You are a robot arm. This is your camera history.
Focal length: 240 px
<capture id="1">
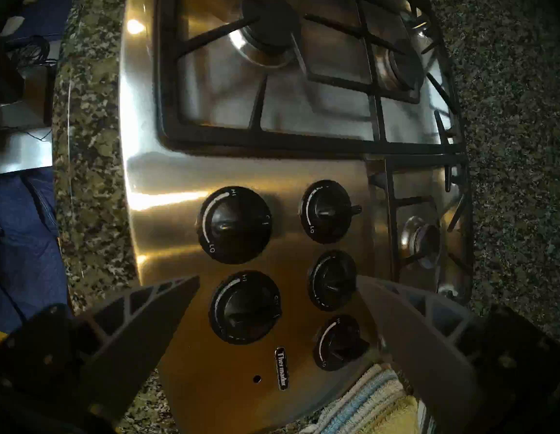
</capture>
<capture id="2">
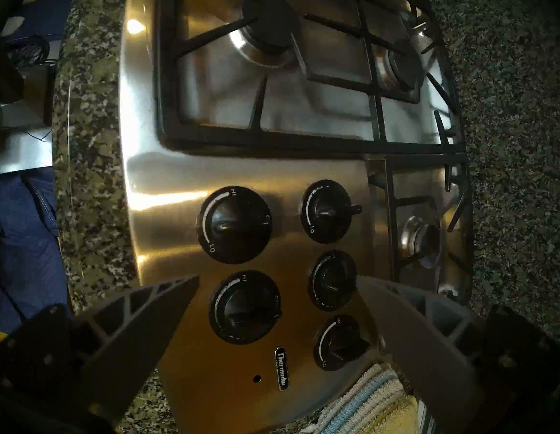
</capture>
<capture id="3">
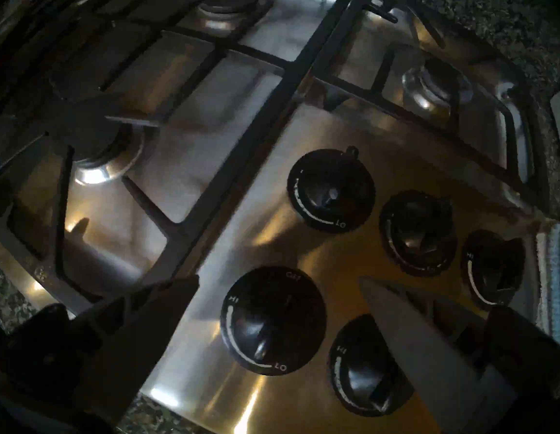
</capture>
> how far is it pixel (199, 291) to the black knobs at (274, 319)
5.3 cm
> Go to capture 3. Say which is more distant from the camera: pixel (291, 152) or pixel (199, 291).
Pixel (291, 152)
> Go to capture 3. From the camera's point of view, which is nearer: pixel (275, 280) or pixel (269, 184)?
Pixel (275, 280)
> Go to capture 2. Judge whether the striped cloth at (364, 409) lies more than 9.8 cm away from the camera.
Yes
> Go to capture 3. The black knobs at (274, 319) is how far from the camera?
13.9 cm
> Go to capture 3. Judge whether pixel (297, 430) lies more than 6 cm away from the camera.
Yes
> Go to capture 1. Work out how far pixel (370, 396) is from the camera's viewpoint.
24.5 cm
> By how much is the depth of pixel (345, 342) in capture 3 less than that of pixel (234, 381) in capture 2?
6.1 cm
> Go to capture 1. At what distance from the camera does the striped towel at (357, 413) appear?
23.3 cm
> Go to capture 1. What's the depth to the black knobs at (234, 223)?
19.5 cm
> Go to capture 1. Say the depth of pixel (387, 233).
29.7 cm
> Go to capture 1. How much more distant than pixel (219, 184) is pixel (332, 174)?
5.7 cm
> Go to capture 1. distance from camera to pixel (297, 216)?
23.8 cm
